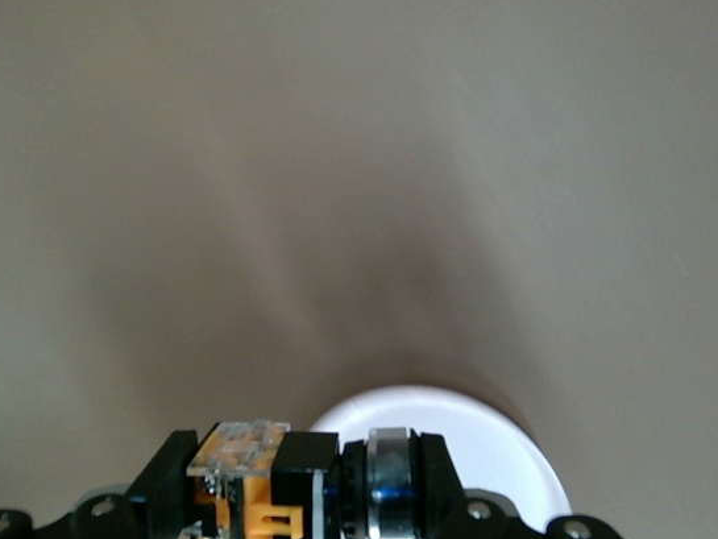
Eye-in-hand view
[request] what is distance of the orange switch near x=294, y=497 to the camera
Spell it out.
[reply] Thirteen centimetres
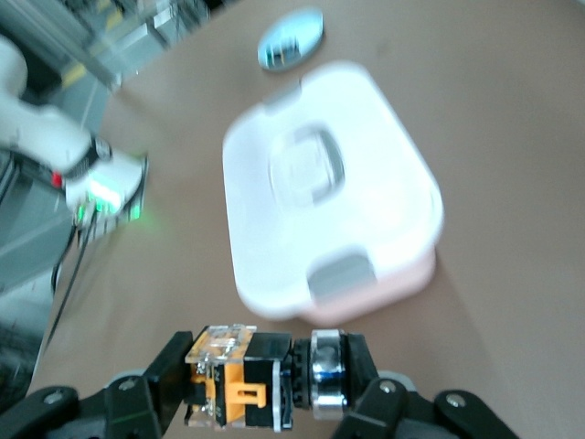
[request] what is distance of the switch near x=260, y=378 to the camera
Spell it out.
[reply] Thirteen centimetres
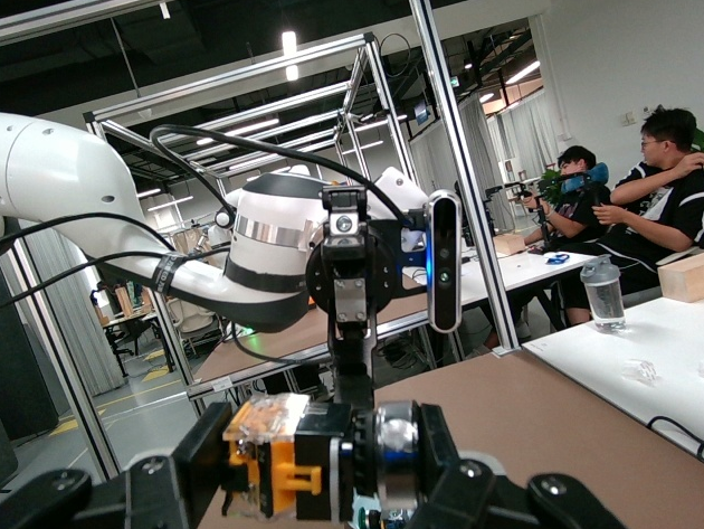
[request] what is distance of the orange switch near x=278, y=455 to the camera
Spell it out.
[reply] Thirteen centimetres
